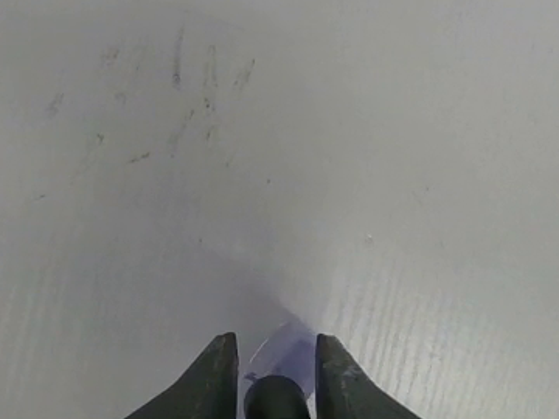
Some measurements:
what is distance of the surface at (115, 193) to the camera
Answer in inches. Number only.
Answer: 7
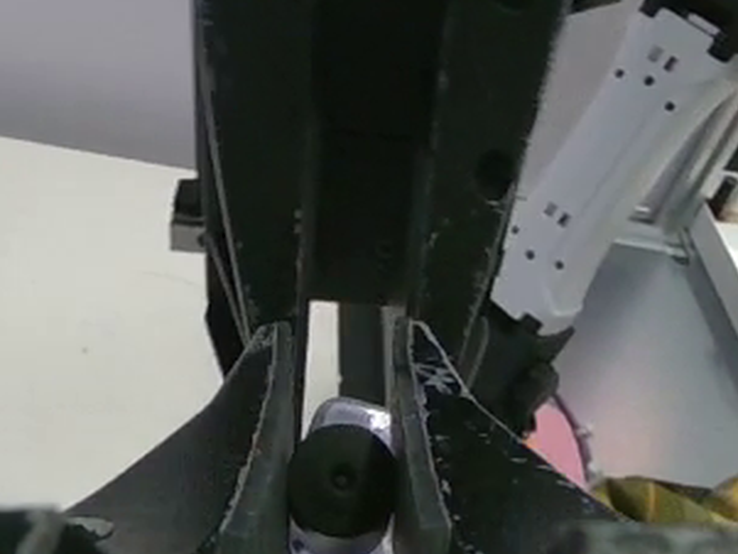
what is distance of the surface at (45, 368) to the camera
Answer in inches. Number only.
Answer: 26
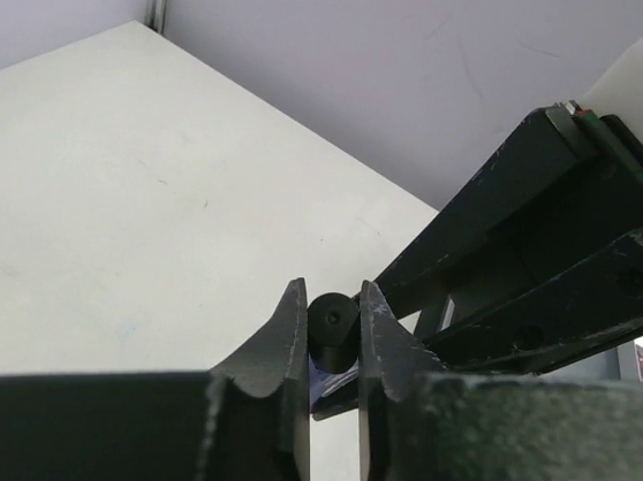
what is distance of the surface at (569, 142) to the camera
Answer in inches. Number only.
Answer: 5
